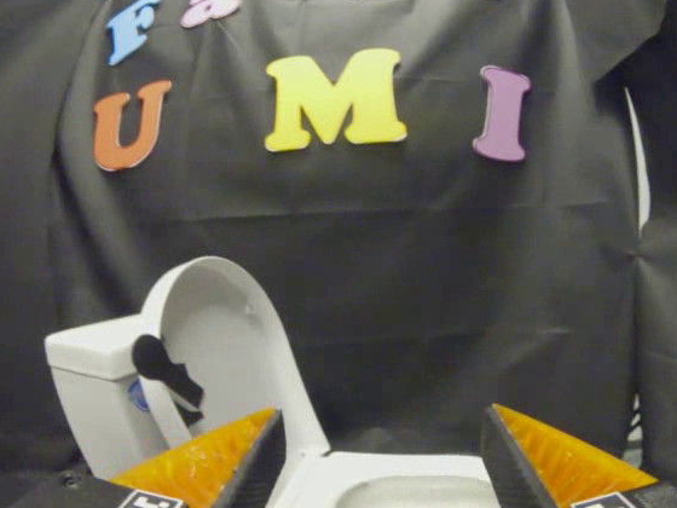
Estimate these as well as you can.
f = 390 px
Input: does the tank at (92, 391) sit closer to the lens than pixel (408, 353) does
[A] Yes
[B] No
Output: A
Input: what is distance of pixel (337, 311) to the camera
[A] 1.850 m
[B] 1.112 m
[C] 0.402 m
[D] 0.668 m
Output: B
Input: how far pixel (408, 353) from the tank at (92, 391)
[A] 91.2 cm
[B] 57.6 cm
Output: A
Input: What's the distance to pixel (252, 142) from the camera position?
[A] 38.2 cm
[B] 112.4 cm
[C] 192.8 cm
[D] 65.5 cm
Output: B
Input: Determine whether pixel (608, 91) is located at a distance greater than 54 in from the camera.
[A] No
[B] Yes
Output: A
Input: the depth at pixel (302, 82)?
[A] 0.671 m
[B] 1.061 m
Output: B
